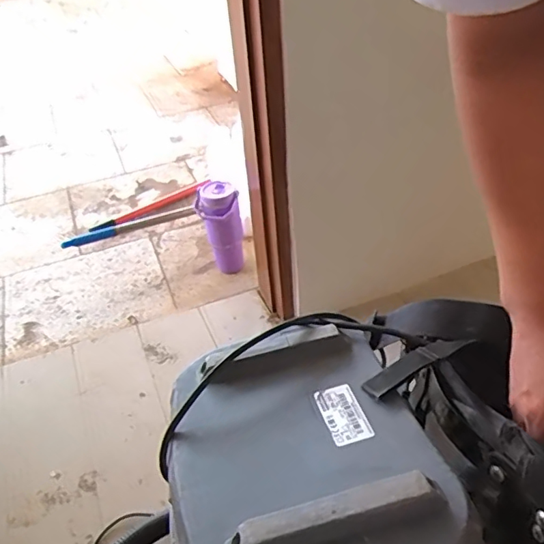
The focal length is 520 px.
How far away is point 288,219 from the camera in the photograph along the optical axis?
102.3 centimetres

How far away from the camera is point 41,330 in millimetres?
1244

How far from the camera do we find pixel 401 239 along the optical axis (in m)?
1.368

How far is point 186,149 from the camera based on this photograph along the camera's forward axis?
190.8 cm

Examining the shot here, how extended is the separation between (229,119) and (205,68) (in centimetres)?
59.6

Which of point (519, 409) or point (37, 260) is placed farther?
point (37, 260)

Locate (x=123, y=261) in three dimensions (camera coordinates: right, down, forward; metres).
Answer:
(-0.405, -0.030, 1.439)

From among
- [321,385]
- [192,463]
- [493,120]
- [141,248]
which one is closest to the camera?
[493,120]

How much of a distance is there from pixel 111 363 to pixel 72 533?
1.223ft

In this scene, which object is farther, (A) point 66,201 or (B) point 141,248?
(A) point 66,201

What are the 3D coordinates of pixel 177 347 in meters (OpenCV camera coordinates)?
(-0.212, 0.170, 1.175)

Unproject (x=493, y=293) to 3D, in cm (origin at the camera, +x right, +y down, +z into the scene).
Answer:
(48.8, 4.7, 115.3)

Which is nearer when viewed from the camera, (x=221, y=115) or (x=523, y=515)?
(x=523, y=515)

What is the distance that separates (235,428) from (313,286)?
78.5 cm

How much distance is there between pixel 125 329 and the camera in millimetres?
1221

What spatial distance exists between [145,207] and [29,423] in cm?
75.6

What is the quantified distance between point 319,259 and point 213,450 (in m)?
0.793

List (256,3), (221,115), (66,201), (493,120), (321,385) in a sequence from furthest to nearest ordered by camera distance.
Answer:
(221,115)
(66,201)
(256,3)
(321,385)
(493,120)

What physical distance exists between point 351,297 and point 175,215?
0.542 m

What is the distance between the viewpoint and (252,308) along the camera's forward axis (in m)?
1.236

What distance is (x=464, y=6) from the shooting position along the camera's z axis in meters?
0.276

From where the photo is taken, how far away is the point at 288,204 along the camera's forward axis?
0.997 m

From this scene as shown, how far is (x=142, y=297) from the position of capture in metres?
1.325
